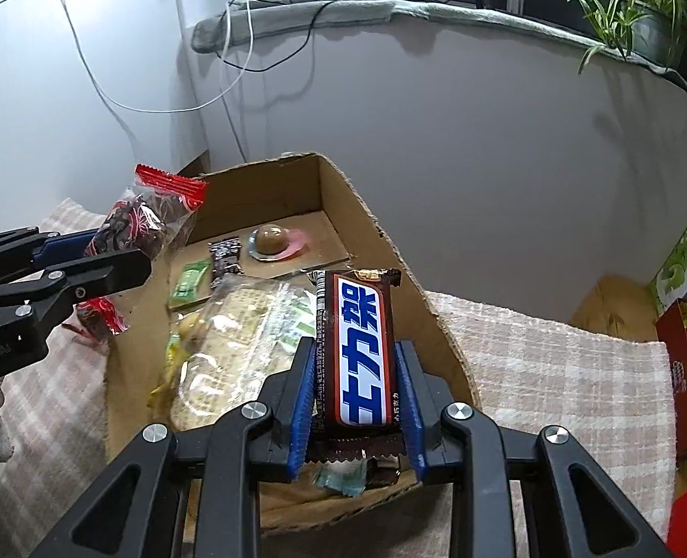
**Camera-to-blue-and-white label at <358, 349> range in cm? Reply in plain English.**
The camera is 10.5 cm from the blue-and-white label at <358, 349>.

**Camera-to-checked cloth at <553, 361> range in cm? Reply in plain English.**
The camera is 19.2 cm from the checked cloth at <553, 361>.

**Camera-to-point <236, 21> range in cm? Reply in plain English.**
The camera is 44.4 cm from point <236, 21>.

